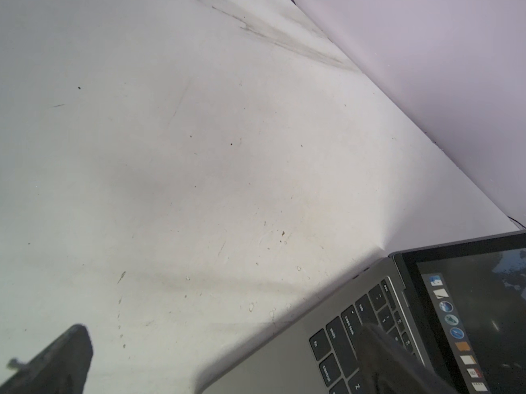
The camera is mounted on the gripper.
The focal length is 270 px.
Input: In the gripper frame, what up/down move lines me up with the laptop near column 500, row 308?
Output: You'd move 3.6 in down.
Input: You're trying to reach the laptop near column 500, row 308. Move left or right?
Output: Looks like right.
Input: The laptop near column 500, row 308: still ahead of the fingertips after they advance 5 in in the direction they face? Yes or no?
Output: No.
